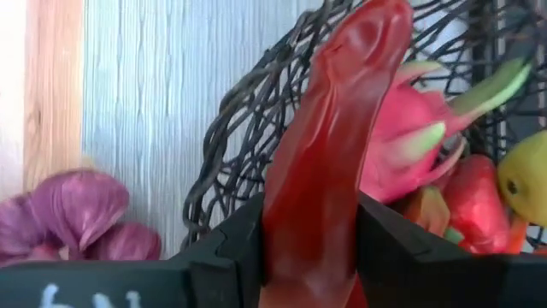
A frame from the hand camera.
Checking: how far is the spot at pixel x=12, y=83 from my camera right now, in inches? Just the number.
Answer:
9
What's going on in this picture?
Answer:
A gripper holds a long, glossy red object over a black wire basket of colourful produce, with purple bulbs lying on the wooden surface to the left.
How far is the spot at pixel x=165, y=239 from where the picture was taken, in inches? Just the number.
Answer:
9
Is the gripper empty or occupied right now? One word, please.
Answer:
Occupied
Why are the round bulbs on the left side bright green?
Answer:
They're purple, not green.
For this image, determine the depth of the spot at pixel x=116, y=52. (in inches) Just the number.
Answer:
9
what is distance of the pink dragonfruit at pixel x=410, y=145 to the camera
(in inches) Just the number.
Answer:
7
